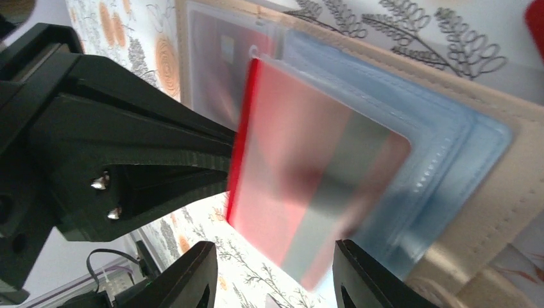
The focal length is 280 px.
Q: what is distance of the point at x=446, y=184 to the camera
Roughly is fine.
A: About 0.07 m.
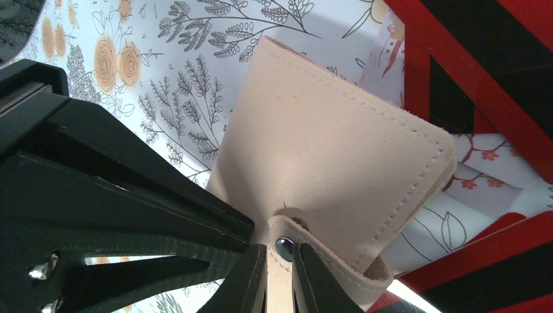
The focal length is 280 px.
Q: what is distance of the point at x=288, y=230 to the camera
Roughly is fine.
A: About 0.10 m.
